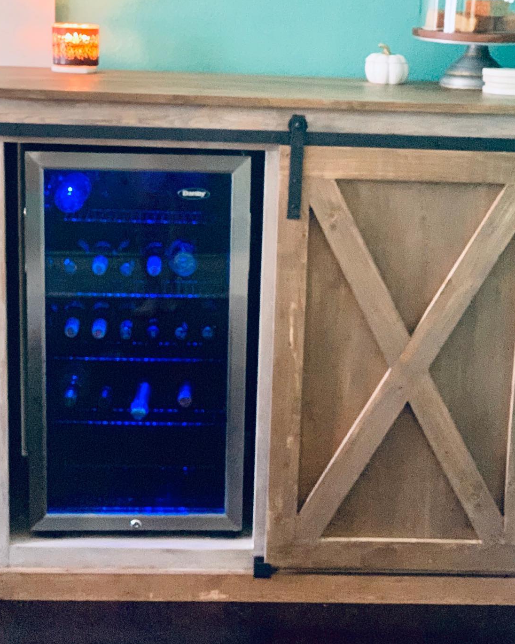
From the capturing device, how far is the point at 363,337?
2312 mm

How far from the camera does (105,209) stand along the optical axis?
2.34 metres

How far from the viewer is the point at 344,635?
2.28 meters

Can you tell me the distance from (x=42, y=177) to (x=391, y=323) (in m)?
0.83

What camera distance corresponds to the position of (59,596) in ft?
7.87

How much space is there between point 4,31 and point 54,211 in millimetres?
650

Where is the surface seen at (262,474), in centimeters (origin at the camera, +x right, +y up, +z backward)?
(1, -35, -238)

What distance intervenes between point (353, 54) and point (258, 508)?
1218 millimetres

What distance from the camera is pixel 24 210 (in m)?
2.27

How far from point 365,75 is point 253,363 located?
0.86 metres

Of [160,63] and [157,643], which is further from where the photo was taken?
[160,63]

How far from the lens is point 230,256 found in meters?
2.33

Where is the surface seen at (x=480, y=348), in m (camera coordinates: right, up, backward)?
(0.51, -0.06, -2.33)

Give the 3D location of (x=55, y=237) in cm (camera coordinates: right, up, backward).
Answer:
(-46, 19, -233)

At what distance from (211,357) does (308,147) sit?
0.56 meters

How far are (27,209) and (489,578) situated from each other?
1365mm

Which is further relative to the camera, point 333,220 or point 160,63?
point 160,63

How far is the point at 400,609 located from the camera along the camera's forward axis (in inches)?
94.7

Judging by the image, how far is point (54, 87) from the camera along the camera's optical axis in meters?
2.20

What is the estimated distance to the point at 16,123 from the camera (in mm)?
2181
